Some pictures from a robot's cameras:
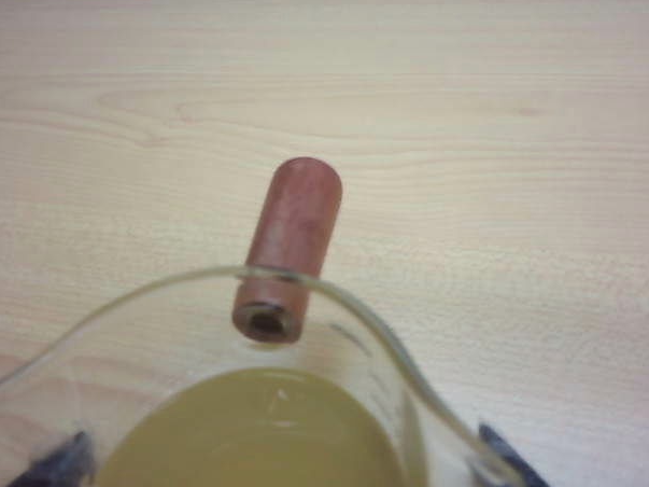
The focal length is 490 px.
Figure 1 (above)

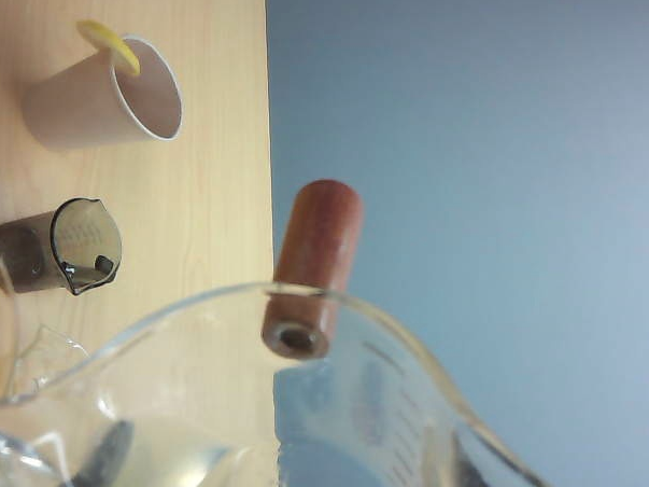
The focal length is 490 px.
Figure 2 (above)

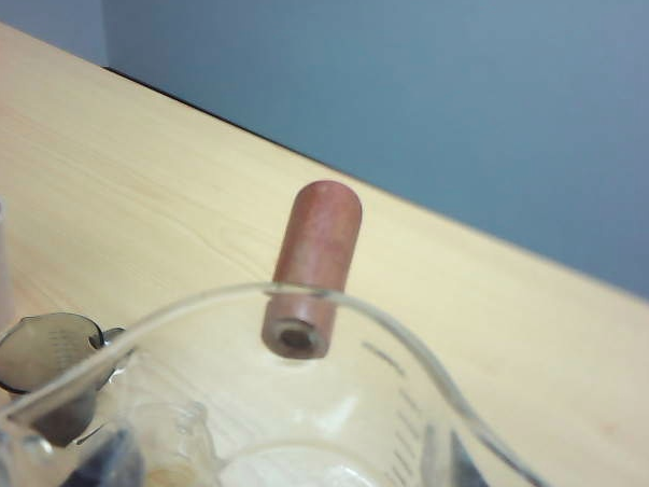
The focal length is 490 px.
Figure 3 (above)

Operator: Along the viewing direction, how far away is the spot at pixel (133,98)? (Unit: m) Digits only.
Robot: 0.701
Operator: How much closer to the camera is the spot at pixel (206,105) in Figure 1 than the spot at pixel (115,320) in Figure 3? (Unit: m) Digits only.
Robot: 0.137
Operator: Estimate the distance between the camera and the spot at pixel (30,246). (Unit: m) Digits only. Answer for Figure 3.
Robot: 0.437
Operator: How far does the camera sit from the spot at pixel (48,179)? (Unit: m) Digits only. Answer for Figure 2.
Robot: 0.376
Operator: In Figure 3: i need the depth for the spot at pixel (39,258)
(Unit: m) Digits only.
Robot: 0.427
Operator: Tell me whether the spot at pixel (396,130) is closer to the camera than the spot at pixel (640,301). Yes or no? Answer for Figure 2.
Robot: No
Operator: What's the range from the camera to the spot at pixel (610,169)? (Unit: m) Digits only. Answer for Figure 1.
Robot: 0.181
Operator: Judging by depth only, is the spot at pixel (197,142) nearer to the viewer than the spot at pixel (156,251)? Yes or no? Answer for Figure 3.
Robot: No
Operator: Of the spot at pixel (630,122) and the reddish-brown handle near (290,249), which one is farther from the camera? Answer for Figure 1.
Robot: spot at pixel (630,122)
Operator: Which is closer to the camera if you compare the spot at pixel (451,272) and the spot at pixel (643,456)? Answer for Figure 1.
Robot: spot at pixel (643,456)
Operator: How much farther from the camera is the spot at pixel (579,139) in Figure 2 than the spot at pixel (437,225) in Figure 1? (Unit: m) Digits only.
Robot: 0.571
